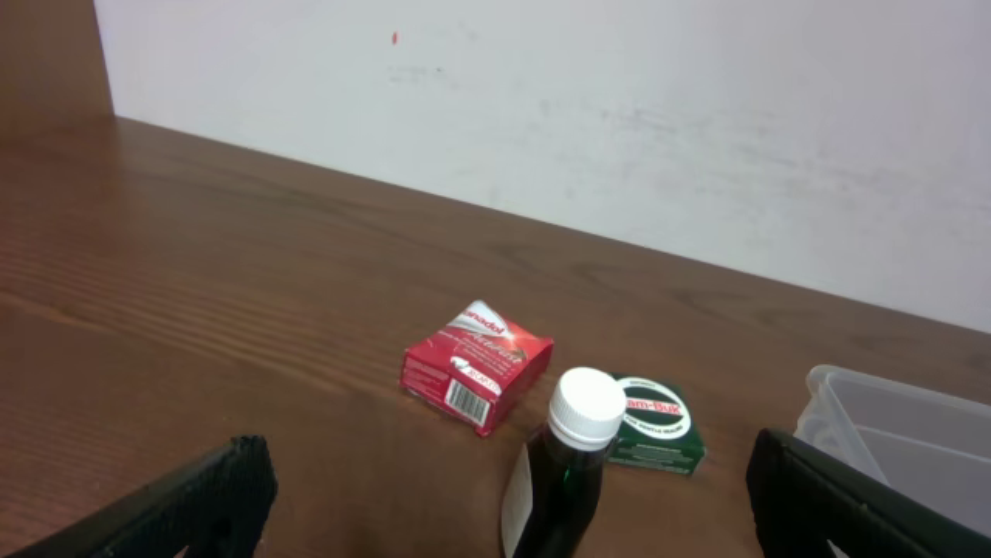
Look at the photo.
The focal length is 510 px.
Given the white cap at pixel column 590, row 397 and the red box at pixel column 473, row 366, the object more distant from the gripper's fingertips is the red box.
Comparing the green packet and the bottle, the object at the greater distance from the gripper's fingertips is the green packet.
